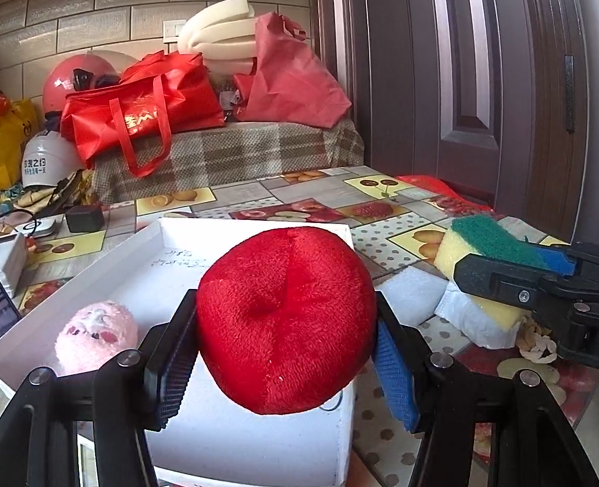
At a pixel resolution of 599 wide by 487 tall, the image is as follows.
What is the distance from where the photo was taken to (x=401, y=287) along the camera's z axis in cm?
28.9

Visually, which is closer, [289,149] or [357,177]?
[357,177]

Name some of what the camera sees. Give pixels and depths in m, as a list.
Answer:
- round red plush ball [283,322]: 0.094 m
- white shallow box [245,453]: 0.157 m
- pink plush toy [95,340]: 0.181 m
- sponge [488,235]: 0.145 m

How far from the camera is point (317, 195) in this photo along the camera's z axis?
2.016 ft

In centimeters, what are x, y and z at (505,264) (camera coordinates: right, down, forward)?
(9.1, 1.1, 12.1)

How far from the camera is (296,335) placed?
0.298ft

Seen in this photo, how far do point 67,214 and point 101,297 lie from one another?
0.28m

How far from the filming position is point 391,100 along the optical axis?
0.88 meters

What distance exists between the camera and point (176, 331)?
0.09 metres

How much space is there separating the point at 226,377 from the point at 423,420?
58 millimetres

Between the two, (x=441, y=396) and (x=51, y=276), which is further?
(x=51, y=276)

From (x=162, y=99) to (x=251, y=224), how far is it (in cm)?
47.1

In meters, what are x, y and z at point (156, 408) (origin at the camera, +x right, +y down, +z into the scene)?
(-0.034, 0.041, 0.065)

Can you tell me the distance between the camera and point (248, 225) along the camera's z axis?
0.38 metres

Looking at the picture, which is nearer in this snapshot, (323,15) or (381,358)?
(381,358)

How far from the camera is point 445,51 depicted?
74.4 centimetres

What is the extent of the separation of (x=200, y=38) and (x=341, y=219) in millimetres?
647

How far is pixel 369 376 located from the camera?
217 mm
